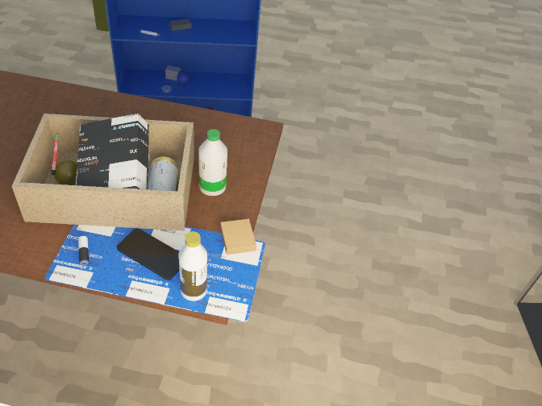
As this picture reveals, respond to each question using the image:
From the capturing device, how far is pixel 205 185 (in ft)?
4.498

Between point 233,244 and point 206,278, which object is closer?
point 206,278

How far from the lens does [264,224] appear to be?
239.1 centimetres

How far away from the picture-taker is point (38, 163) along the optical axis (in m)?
1.308

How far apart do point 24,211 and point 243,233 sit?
1.684 feet

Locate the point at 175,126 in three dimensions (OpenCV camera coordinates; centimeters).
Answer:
(-24.3, -19.4, 138.5)

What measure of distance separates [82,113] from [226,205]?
54.2 cm

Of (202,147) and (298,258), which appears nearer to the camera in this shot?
(202,147)

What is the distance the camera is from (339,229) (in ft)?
7.902

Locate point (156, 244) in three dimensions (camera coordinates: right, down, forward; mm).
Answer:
(-265, 96, 1257)

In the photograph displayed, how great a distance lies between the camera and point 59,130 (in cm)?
138.8

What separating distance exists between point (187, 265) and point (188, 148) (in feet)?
1.160

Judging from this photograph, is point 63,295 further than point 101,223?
Yes

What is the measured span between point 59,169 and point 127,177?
0.209 meters

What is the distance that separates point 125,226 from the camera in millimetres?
1292

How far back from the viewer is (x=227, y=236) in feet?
4.191

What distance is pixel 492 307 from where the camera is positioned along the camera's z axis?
7.244 ft
